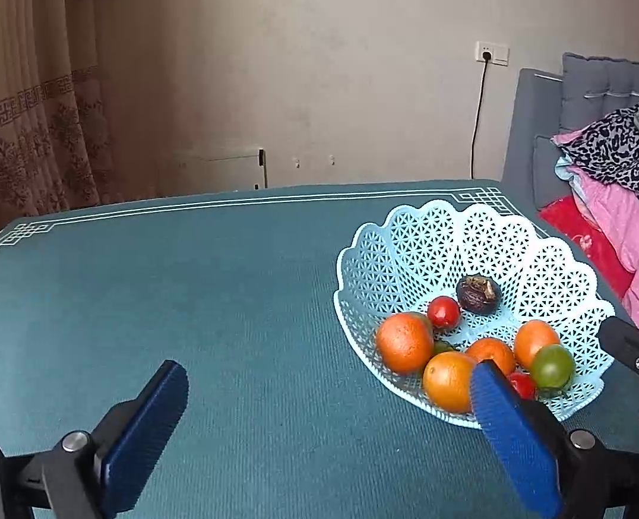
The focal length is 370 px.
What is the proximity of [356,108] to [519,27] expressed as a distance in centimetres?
86.5

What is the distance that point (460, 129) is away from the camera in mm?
1459

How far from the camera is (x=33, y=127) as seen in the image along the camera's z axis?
627mm

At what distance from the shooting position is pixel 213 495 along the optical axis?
176mm

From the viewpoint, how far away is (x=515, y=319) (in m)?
0.282

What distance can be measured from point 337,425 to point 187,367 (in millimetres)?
116

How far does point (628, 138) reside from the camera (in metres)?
1.049

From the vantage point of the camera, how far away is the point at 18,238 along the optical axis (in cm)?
37.8

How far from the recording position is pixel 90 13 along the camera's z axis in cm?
85.3

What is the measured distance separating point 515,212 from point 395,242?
0.815 feet

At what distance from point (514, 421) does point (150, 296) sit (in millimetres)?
309

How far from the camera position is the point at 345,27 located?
3.783 feet

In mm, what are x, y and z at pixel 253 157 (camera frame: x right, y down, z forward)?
(-256, -396, 1361)

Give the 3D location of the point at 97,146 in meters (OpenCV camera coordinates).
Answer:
(-0.814, -0.415, 1.119)

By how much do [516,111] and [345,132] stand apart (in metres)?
0.821

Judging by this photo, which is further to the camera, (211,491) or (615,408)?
(615,408)

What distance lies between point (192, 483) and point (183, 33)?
1.342 metres

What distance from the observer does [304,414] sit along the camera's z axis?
22.6 cm

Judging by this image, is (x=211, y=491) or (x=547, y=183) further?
(x=547, y=183)

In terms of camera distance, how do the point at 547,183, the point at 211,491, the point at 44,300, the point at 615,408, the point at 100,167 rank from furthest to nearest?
the point at 547,183 > the point at 100,167 > the point at 44,300 > the point at 615,408 > the point at 211,491

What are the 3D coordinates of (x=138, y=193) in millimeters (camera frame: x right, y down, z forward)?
(-748, -272, 1361)

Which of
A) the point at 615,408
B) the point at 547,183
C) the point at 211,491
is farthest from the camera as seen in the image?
the point at 547,183

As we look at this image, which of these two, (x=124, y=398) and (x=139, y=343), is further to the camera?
(x=139, y=343)
